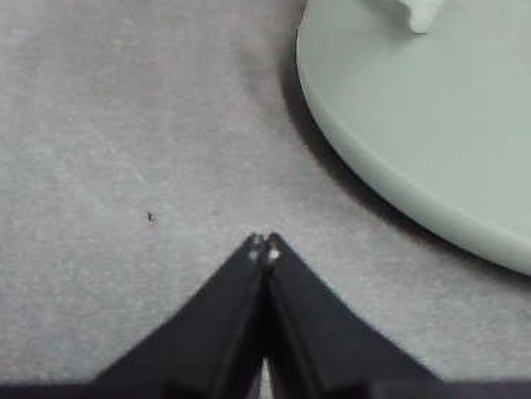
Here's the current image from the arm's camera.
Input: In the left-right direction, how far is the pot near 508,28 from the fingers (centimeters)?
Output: 8.4 centimeters to the right, approximately.
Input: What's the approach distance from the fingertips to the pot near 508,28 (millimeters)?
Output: 108 millimeters more.
